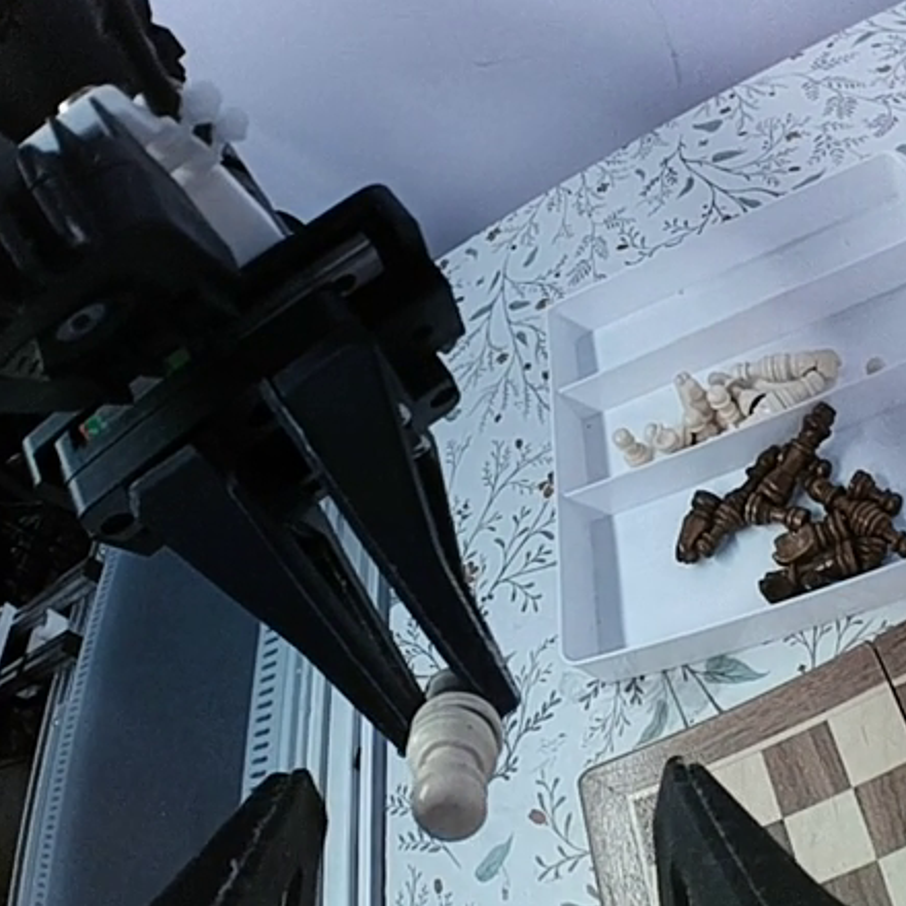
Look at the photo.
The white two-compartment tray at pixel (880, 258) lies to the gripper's right.
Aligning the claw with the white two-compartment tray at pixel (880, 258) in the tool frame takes 22.8 centimeters right and 3.6 centimeters up.
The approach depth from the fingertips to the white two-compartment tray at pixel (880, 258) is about 29.0 centimeters.
